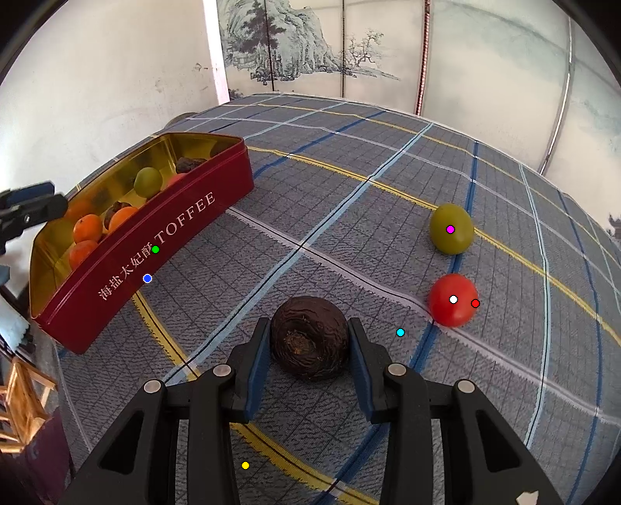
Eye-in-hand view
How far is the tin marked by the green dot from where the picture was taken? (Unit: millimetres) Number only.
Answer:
149
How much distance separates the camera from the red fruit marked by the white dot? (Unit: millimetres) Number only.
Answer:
110
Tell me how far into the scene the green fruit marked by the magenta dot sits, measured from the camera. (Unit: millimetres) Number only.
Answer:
142
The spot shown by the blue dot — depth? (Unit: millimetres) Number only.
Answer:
151
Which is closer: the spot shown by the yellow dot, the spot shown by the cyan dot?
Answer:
spot shown by the yellow dot
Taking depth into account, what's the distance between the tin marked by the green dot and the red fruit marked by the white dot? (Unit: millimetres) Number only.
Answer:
195
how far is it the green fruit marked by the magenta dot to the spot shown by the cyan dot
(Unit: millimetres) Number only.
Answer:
80
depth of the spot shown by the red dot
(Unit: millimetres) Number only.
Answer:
109
